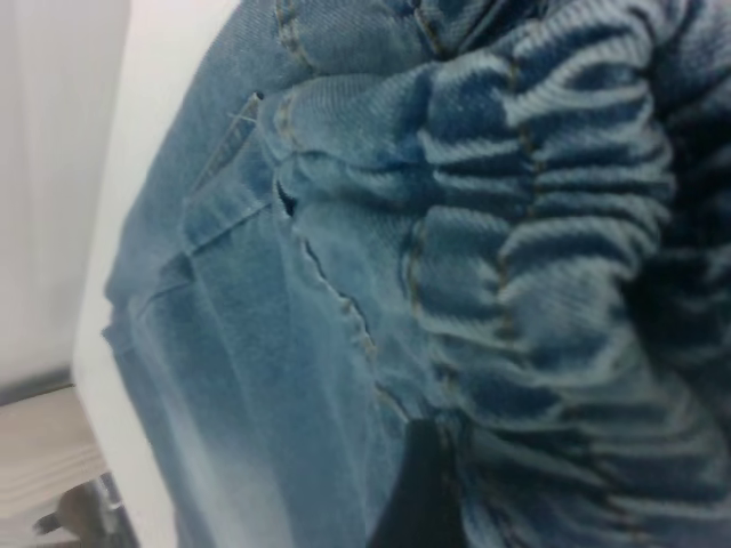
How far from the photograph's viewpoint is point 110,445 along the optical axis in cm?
88.0

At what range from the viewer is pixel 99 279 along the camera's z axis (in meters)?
0.590

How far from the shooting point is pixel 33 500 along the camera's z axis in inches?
39.29

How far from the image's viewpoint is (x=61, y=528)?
2503mm

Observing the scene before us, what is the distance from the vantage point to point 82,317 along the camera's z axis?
0.745m

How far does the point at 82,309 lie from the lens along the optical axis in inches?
28.45

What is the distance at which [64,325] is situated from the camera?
811 millimetres

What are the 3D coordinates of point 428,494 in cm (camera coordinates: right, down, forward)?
(1.0, 3.1, 9.9)

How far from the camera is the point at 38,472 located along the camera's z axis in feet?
3.194

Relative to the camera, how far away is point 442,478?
0.103m
